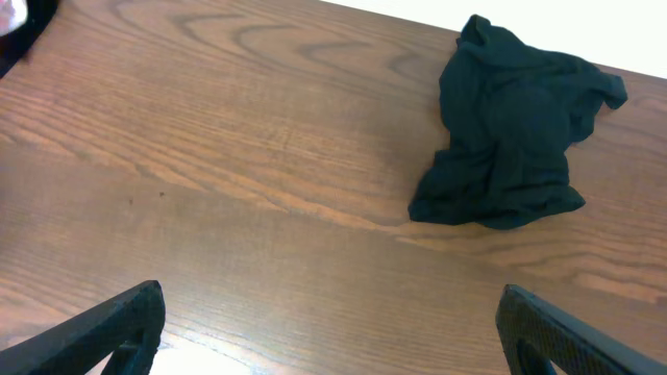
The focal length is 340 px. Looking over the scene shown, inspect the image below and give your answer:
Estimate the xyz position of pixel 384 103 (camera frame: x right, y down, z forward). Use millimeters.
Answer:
(77, -117, 484)

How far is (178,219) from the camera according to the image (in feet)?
1.375

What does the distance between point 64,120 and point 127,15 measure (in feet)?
0.628

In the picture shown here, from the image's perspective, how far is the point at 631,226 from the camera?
44.0 cm

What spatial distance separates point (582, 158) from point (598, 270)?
0.501 ft

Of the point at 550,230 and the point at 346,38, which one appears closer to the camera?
the point at 550,230

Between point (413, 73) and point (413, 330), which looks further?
point (413, 73)

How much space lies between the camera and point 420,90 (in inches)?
19.45

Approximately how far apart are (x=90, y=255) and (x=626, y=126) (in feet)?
2.444

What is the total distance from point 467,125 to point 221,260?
0.356 metres

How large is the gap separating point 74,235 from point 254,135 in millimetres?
251

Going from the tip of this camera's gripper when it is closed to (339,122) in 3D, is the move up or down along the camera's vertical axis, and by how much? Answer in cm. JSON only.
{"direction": "up", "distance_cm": 12.3}

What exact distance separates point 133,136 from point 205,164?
0.353ft

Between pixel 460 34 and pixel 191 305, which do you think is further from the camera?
pixel 460 34

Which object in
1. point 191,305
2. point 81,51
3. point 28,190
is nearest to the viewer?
point 191,305

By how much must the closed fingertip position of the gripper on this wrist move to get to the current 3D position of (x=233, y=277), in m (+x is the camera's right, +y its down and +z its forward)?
(-0.114, 0.074, 0.304)

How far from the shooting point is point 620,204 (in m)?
0.450

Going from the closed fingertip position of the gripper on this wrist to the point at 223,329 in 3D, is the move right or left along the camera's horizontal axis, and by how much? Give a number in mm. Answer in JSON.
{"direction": "left", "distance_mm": 120}

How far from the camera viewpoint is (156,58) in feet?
1.619

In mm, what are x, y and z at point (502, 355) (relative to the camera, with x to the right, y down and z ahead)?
(197, 194, 383)

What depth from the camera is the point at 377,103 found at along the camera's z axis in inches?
19.04

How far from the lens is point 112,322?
0.241 feet

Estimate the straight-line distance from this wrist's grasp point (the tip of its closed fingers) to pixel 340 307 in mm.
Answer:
317

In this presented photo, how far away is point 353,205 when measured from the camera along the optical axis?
433 millimetres

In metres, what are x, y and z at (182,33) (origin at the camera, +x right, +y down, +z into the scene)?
(-0.224, -0.231, 0.510)

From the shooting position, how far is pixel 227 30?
0.515 meters

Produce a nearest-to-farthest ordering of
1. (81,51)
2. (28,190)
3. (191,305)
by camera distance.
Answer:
(191,305), (28,190), (81,51)
